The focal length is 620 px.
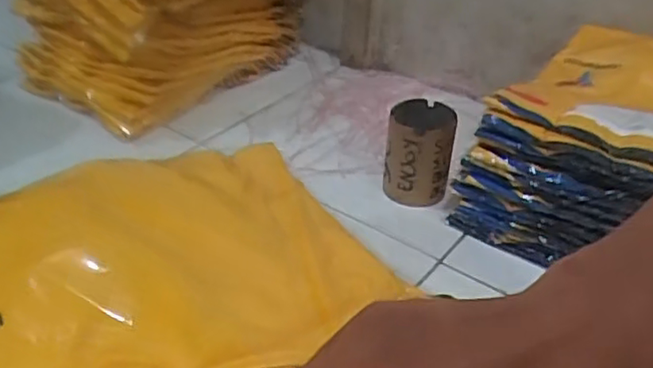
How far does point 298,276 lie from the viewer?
0.353m

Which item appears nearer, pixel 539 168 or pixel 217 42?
pixel 539 168

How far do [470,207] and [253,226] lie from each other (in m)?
0.416

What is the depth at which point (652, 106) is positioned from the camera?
2.463 ft

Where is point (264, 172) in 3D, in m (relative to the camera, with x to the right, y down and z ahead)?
(-0.044, -0.008, 0.441)

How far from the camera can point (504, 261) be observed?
2.410 ft

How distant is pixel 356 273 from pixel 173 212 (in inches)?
4.44

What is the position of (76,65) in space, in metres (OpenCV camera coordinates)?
(-0.373, -0.177, 0.934)

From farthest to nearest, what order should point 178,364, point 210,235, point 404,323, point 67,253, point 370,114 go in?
point 370,114
point 210,235
point 67,253
point 178,364
point 404,323

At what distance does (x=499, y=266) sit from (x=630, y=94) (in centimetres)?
26.4

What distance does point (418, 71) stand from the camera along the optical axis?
1116 millimetres

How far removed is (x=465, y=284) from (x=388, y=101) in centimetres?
40.5

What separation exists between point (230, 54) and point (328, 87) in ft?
0.578

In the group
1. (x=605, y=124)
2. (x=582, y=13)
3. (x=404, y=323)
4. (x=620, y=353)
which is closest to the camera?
(x=620, y=353)

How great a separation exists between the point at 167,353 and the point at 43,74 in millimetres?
807

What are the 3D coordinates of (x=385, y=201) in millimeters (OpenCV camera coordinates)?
(79, 23, 829)

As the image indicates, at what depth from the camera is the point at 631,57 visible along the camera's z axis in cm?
79.3

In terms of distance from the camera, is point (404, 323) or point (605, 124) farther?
point (605, 124)

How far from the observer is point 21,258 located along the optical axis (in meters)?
0.331

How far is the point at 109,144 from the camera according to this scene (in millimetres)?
898

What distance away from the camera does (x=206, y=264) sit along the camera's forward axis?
33.7 centimetres

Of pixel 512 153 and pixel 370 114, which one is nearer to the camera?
pixel 512 153

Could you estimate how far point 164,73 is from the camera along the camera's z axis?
0.912 metres
